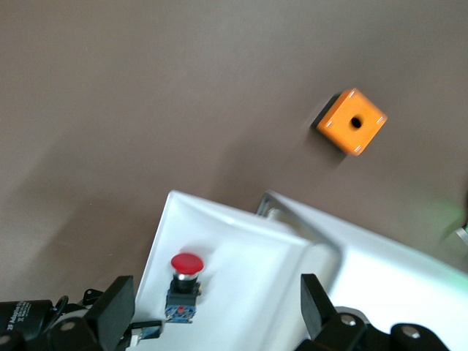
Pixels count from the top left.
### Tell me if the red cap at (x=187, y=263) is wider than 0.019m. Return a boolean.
True

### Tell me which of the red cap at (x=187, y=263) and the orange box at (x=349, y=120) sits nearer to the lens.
The red cap

